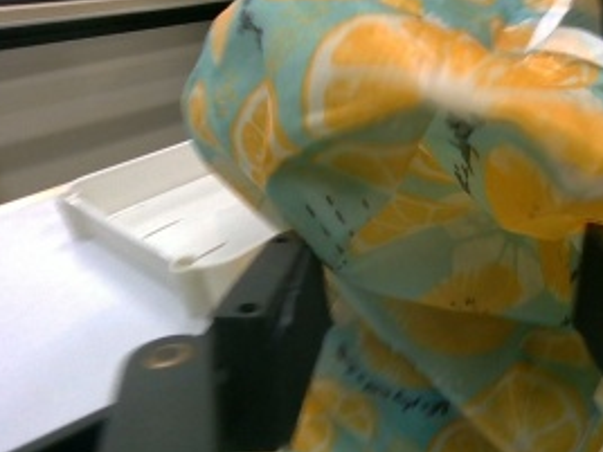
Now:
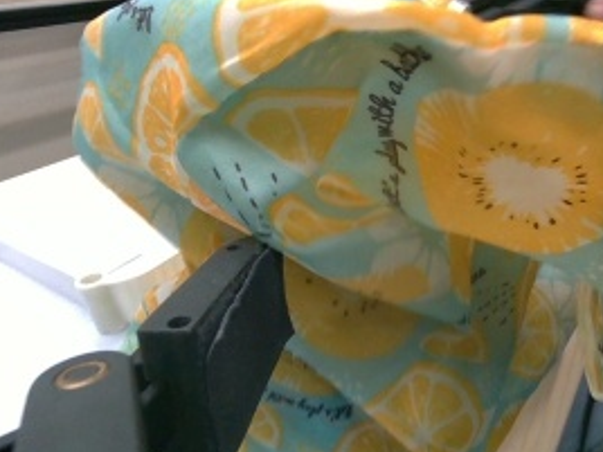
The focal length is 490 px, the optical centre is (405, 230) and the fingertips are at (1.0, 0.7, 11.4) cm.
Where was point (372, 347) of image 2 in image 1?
[473, 345]
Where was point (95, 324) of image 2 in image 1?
[185, 308]
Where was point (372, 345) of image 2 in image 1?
[473, 342]
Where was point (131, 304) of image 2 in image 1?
[219, 289]
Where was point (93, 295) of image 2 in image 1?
[185, 279]
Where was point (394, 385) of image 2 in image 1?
[494, 386]
